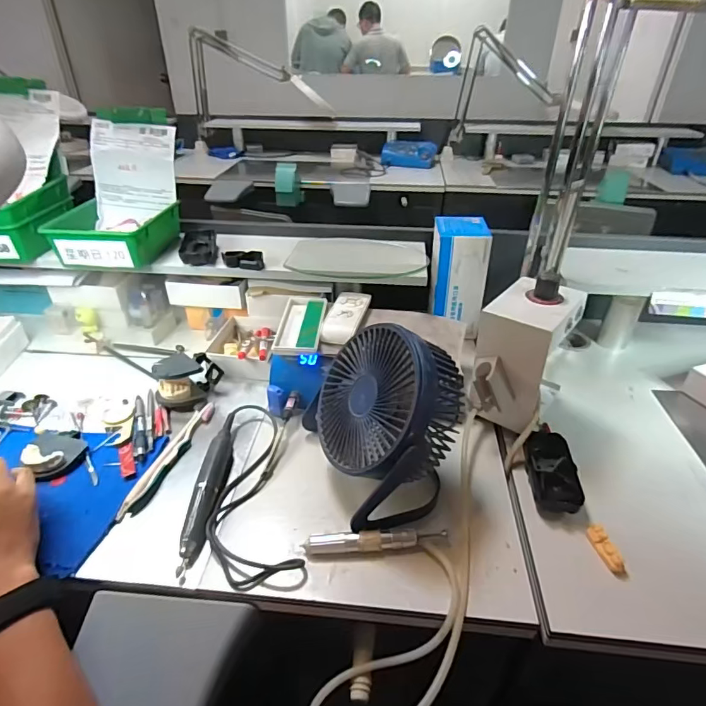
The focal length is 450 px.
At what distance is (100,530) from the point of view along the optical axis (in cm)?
48.0

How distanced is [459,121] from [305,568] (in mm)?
1974

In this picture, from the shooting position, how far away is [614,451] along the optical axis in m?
0.578

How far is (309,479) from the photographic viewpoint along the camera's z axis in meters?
0.537

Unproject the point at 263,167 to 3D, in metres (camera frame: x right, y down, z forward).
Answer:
(-0.410, -0.852, 2.065)

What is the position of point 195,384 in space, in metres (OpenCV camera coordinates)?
(-0.232, 0.046, 0.665)

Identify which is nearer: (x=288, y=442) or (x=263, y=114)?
(x=288, y=442)

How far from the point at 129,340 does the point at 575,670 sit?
0.838 meters

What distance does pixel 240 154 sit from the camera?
2053 millimetres

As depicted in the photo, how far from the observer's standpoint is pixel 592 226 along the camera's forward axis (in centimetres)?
155.0

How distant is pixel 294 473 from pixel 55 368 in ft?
1.506

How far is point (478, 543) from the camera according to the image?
46.6cm

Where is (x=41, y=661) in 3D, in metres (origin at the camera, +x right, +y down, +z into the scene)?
(-0.241, 0.239, 0.349)

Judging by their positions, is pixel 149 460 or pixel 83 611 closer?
pixel 83 611

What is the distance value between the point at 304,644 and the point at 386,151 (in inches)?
69.09

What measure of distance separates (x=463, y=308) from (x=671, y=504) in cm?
38.8

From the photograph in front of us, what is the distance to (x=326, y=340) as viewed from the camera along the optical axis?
2.055 ft

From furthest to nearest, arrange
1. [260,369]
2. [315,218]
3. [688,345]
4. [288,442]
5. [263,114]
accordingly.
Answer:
[263,114]
[315,218]
[688,345]
[260,369]
[288,442]

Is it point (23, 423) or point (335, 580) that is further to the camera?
point (23, 423)

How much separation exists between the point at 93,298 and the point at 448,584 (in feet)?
2.403

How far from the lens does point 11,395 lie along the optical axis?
0.643 meters

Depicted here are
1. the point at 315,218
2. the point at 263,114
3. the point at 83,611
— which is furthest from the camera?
the point at 263,114

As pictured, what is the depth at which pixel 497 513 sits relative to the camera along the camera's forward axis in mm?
496
